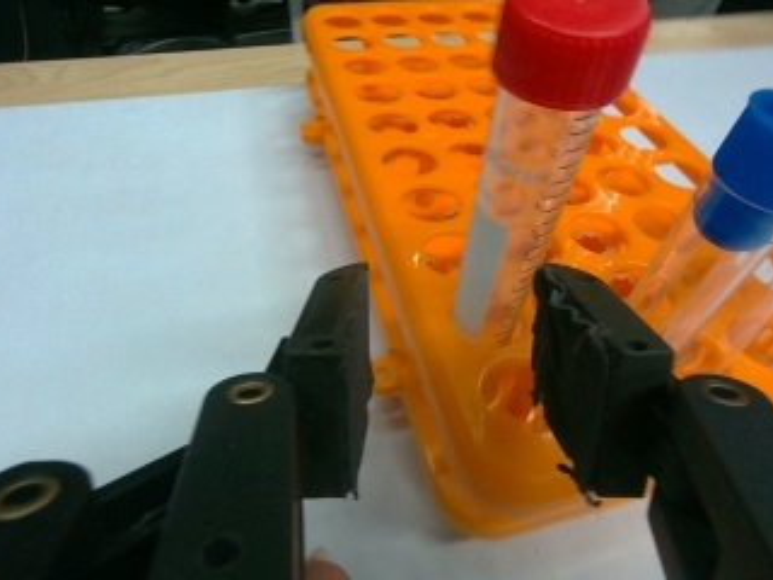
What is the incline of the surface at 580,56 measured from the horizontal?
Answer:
85°.
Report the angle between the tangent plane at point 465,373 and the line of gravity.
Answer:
89°.
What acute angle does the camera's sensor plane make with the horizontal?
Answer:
42°.
